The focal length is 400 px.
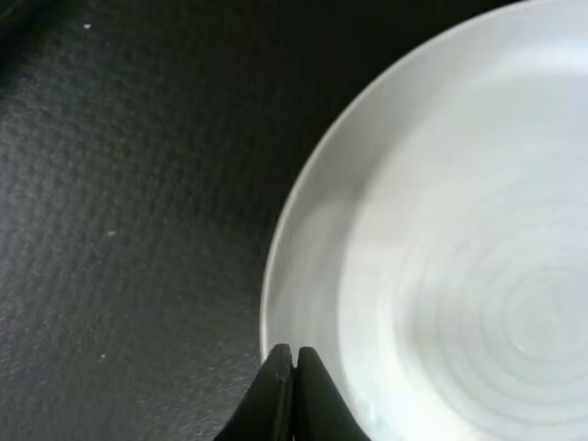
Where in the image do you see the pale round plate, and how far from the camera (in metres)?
(491, 233), 0.130 metres

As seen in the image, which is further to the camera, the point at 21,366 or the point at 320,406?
the point at 21,366

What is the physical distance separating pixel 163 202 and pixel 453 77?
103mm

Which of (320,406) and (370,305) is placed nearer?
(320,406)

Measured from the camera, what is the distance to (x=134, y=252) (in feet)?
0.45

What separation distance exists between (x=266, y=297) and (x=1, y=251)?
3.71 inches

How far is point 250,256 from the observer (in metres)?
0.14

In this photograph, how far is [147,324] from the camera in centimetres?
13.8

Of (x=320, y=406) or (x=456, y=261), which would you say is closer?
(x=320, y=406)

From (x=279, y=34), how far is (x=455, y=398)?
0.14 meters

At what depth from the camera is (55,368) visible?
0.453ft

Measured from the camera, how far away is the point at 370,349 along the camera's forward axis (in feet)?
0.43

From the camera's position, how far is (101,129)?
0.445 ft

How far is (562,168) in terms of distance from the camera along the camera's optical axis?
12.9 centimetres

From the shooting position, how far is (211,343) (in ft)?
0.45

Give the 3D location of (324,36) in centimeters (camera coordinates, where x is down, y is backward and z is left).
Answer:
(-6.2, -13.4, -1.0)

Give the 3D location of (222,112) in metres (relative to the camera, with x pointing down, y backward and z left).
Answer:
(-0.037, -0.135, 0.024)

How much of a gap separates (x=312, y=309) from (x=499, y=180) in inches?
2.91
